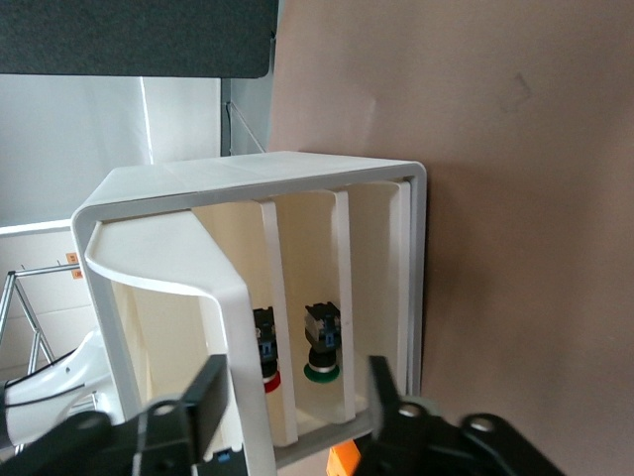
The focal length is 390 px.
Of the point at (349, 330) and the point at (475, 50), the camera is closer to the point at (475, 50).
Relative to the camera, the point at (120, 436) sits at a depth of 10.8 centimeters.
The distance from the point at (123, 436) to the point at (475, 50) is 33.3 centimeters.
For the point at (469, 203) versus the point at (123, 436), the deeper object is the point at (469, 203).
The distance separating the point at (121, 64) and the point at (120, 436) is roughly 280.8 centimeters.
